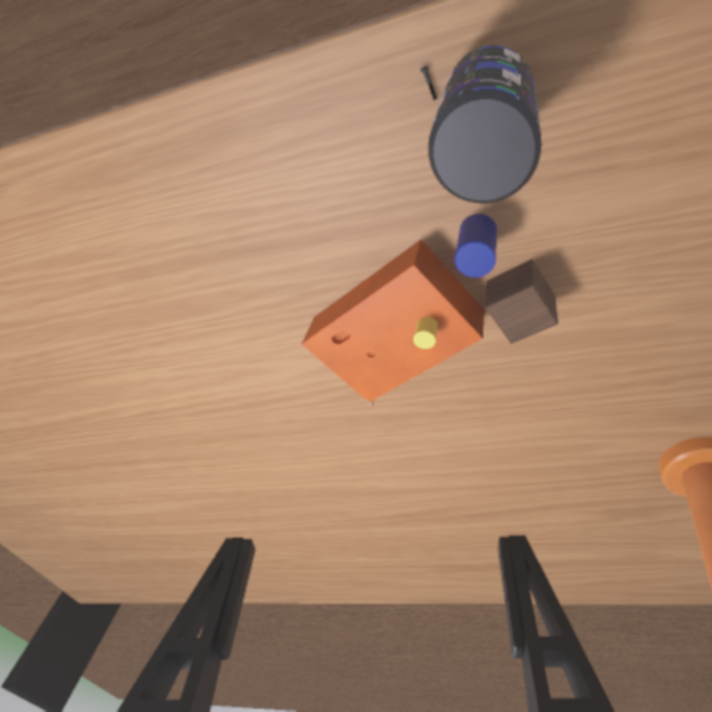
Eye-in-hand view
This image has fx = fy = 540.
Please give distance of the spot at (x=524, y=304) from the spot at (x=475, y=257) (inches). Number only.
2.5
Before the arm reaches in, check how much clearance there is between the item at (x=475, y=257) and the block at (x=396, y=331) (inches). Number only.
1.2
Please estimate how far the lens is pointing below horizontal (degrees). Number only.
47
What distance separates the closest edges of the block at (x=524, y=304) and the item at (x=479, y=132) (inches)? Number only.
4.4
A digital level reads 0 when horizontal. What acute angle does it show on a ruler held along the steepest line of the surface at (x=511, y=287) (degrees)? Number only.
89
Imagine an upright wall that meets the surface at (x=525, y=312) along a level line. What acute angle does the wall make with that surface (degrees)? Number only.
90
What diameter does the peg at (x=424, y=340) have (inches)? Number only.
0.8
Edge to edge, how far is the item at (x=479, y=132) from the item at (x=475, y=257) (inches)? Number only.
2.5
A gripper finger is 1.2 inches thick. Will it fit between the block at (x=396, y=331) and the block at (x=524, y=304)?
nope
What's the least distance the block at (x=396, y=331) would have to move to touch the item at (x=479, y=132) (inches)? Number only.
4.0
